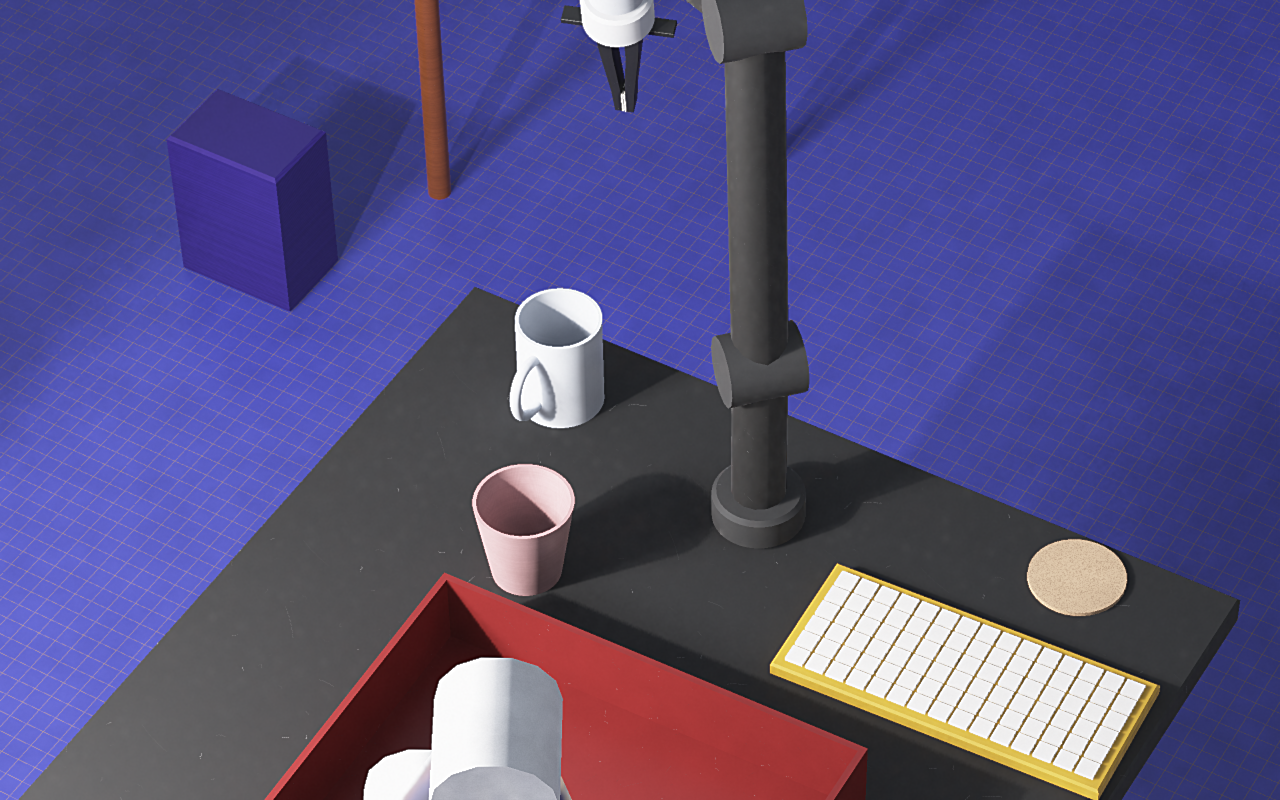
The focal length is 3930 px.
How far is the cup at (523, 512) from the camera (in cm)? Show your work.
Physical span ≈ 11.3 cm
Endpoints: (523, 464), (523, 595)
Apparent span = 595 − 464 = 131 px
Distance = focal length × physical span / apparent span = 3930 × 11.3 / 131 = 339.0 cm
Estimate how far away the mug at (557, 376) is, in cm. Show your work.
Physical span ≈ 12.4 cm
Endpoints: (557, 289), (557, 427)
Apparent span = 427 − 289 = 138 px
Distance = focal length × physical span / apparent span = 3930 × 12.4 / 138 = 353.1 cm
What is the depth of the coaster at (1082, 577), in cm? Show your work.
Physical span ≈ 8.5 cm
Endpoints: (1028, 577), (1126, 577)
Apparent span = 1126 − 1028 = 98 px
Distance = focal length × physical span / apparent span = 3930 × 8.5 / 98 = 340.9 cm
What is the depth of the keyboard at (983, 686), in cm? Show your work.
Physical span ≈ 29.9 cm
Endpoints: (803, 616), (1129, 743)
Apparent span = √((1129 − 803)² + (743 − 616)²) = 350 px
Distance = focal length × physical span / apparent span = 3930 × 29.9 / 350 = 335.7 cm
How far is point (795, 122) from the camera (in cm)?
482.1
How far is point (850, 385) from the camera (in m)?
4.502
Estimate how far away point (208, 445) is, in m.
4.450
